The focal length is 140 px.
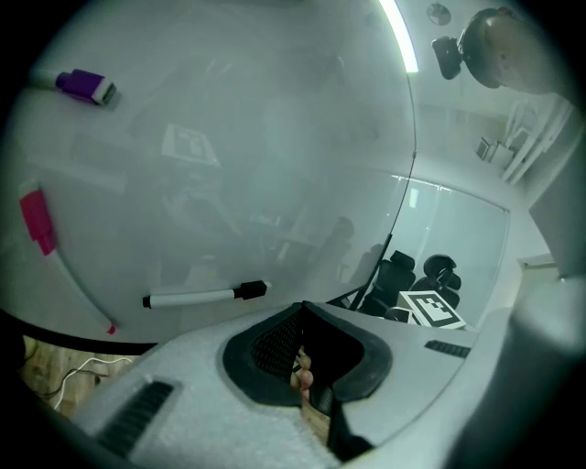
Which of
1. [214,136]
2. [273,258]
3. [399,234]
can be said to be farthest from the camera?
[399,234]

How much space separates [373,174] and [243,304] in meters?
0.311

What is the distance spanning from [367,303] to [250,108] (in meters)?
1.742

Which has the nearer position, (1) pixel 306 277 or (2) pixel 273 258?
(2) pixel 273 258

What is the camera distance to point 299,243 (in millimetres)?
161

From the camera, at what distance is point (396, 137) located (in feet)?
0.975

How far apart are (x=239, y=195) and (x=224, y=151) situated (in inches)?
1.23

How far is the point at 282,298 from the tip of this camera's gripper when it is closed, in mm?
80

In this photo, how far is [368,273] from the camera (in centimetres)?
63.2

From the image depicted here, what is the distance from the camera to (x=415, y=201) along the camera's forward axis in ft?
5.578

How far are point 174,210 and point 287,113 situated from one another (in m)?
0.108

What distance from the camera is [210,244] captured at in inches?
3.54

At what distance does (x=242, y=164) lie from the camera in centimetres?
8.6

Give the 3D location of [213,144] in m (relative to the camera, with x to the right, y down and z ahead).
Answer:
(-0.050, -0.055, 0.068)

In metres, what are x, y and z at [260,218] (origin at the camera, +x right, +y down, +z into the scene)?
(-0.030, -0.013, 0.113)

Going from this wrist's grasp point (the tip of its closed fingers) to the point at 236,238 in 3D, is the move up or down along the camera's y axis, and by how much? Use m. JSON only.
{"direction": "up", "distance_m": 0.050}

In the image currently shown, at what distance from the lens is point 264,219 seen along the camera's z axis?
115 mm

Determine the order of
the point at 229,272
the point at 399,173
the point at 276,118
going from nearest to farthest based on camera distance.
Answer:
the point at 276,118, the point at 229,272, the point at 399,173

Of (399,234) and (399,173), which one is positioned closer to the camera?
(399,173)

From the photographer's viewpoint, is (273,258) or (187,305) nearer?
(187,305)

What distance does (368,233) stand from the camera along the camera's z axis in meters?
0.362

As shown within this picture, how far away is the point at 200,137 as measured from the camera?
62mm

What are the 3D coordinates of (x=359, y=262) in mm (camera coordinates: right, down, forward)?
(198, 88, 408)

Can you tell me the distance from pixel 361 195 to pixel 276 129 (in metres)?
0.198

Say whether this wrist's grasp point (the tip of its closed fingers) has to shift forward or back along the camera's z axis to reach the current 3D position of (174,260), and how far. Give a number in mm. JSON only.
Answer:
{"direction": "back", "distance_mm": 35}

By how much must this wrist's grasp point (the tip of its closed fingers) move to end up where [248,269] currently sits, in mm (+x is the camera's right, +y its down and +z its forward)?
(-52, -21, 12)

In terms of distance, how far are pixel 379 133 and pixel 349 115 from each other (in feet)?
0.420
